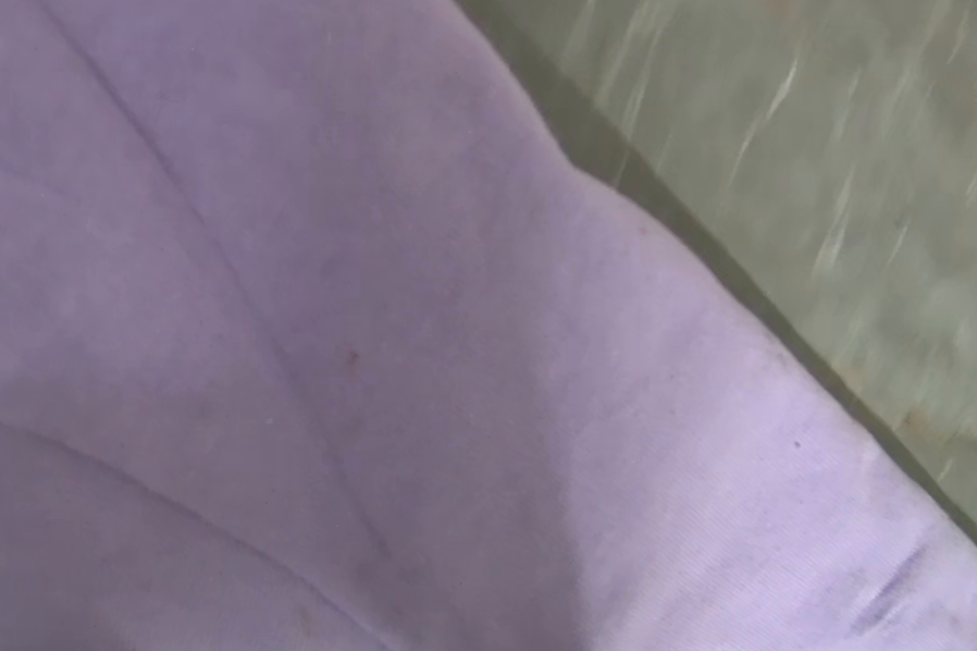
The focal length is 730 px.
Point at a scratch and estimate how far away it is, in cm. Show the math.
Pixel: (799, 56)
Opposite edges: (725, 183), (799, 58)
Span in pixels = √((799 − 725)² + (183 − 58)²) = 145 px
Actual span ≈ 2.4 cm
Depth = focal length × actual span / span in pixels = 730 × 2.4 / 145 = 12.1 cm
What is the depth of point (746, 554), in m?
0.122
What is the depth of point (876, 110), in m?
0.131
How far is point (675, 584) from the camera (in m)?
0.117
